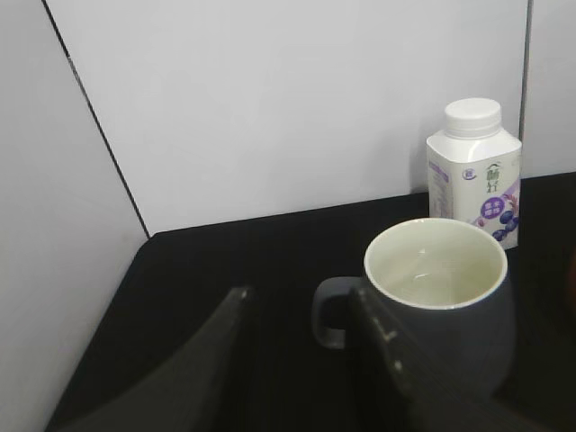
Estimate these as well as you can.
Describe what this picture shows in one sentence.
A dark mug with a pale interior stands on a black surface in front of a white bottle with purple fruit on its label, with a plain white wall behind and blurry dark gripper fingers in the foreground.
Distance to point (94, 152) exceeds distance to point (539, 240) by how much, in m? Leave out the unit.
0.059
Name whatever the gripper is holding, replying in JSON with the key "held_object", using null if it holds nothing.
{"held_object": null}
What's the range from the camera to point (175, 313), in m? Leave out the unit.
0.369
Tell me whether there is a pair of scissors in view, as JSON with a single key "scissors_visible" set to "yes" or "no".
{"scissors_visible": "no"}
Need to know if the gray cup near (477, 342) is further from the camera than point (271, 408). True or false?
False.
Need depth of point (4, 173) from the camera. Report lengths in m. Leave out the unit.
0.310
